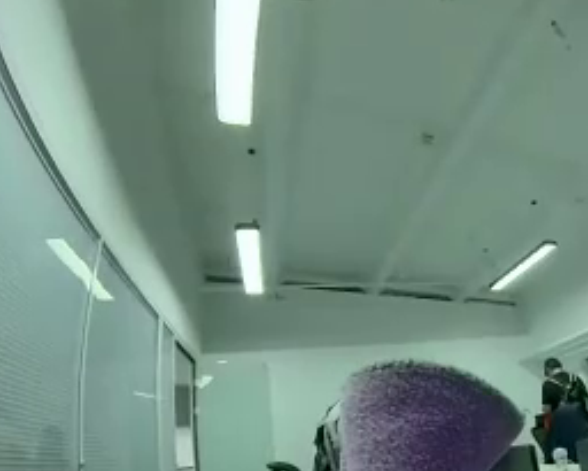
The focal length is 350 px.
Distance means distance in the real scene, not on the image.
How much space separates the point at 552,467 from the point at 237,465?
10.976ft

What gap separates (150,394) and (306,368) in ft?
7.678

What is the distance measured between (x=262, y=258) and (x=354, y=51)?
9.095ft

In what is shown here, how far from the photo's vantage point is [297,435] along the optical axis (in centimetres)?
383.0

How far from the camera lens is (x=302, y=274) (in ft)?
16.646

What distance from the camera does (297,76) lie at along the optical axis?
8.806 feet

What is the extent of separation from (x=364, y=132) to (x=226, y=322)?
3.033 metres

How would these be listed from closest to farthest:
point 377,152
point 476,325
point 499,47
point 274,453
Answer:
point 499,47
point 377,152
point 274,453
point 476,325

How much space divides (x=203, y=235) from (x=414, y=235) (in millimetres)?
2542

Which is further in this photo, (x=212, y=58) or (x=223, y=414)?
(x=223, y=414)

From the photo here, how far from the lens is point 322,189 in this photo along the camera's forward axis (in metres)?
3.668

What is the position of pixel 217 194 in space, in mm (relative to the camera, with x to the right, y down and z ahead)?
(-800, -436, 3862)

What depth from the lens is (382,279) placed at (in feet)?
15.679

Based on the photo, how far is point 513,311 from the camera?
517.1cm

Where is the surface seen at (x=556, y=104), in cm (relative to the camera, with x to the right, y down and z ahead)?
(203.9, -123.5, 238.8)

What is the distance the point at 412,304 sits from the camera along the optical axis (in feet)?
16.786

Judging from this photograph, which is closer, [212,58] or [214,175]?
[212,58]

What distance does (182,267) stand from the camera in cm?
400.4

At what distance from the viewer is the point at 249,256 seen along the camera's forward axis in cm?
314.5

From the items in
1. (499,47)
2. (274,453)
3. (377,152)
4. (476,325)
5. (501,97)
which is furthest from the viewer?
(476,325)

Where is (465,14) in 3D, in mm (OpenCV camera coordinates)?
(1005, -1542, 2079)

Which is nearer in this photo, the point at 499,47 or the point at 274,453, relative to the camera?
the point at 499,47

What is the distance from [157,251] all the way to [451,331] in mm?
4178
